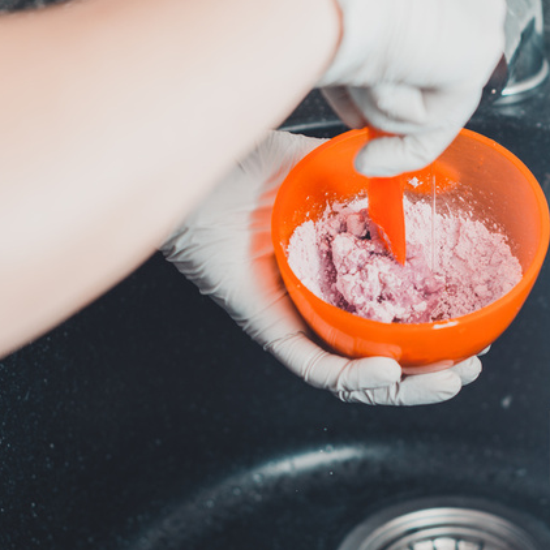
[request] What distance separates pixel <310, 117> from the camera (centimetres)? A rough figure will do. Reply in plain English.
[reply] Relative to the camera, pixel <310, 117> sits at a depth of 74 cm.
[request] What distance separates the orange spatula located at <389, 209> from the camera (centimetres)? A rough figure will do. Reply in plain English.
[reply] Relative to the camera, the orange spatula located at <389, 209> sits at a depth of 60 cm.
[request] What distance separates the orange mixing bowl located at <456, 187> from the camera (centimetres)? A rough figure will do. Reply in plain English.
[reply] Relative to the camera, the orange mixing bowl located at <456, 187> sits at a depth of 64 cm.
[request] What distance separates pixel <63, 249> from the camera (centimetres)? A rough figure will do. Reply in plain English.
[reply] Relative to the camera, pixel <63, 249> sits at a depth of 44 cm.
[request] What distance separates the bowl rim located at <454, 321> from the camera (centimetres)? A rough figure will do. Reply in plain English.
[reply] Relative to the camera, the bowl rim located at <454, 321> sits at a depth of 55 cm.
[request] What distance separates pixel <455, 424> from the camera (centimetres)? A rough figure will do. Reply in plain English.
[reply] Relative to the camera, pixel <455, 424> sits at a depth of 79 cm.
